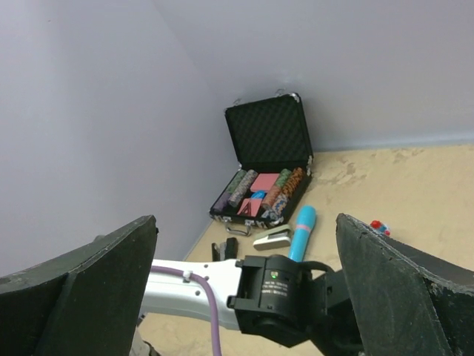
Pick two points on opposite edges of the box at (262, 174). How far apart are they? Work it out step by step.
Real span ≈ 37.1 cm
Endpoints: (255, 226), (275, 97)
Span in the image = √((275 − 255)² + (226 − 97)²) = 131 px
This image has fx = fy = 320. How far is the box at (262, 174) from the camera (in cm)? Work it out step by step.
Depth = focal length × real span ÷ span in the image = 320 × 37.1 ÷ 131 = 90.6 cm
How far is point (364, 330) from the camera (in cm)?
11.2
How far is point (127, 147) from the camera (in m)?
0.901
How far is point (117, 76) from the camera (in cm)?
87.5
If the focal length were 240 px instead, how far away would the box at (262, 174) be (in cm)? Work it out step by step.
Depth = focal length × real span ÷ span in the image = 240 × 37.1 ÷ 131 = 68.0 cm
